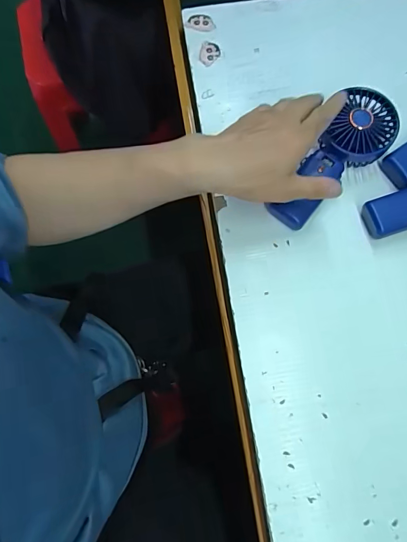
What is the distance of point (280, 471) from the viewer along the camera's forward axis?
36.0 cm

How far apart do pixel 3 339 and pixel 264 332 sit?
0.239m

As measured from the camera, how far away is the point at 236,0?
520 mm

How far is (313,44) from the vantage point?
496mm

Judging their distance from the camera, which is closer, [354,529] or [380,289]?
[354,529]

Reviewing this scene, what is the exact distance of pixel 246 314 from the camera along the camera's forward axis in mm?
401

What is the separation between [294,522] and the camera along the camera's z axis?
349 millimetres

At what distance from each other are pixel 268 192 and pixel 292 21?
318mm

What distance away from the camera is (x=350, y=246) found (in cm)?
41.6

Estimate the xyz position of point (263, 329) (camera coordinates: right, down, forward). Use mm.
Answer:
(65, 61, 396)

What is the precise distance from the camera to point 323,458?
0.362 m

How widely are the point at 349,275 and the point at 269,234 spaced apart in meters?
0.099

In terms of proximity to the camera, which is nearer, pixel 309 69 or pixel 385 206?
pixel 385 206

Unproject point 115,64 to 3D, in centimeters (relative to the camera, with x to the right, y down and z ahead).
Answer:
(-19.1, -46.0, 84.3)

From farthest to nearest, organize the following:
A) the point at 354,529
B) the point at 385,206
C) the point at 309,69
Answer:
the point at 309,69
the point at 385,206
the point at 354,529

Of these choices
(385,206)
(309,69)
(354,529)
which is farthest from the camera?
(309,69)

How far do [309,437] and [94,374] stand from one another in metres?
0.255

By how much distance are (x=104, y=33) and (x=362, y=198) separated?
682mm

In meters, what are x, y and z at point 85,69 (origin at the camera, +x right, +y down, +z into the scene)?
(-0.264, -0.460, 0.871)

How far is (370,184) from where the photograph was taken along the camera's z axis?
43.4 centimetres

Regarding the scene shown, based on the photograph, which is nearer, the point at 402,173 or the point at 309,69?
the point at 402,173

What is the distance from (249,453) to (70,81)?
0.884m

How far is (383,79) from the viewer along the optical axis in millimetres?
478
